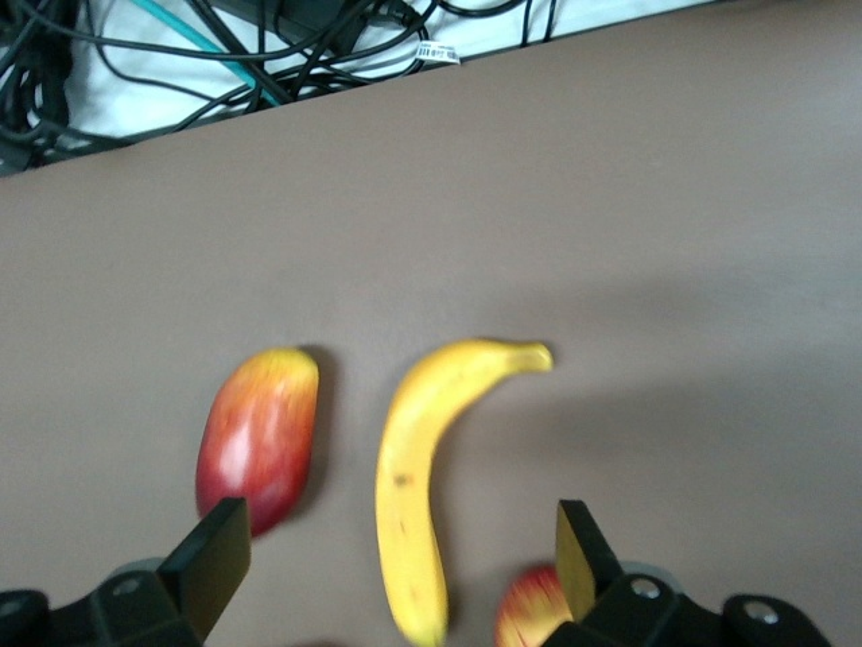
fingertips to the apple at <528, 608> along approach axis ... 10 centimetres
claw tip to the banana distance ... 13 centimetres
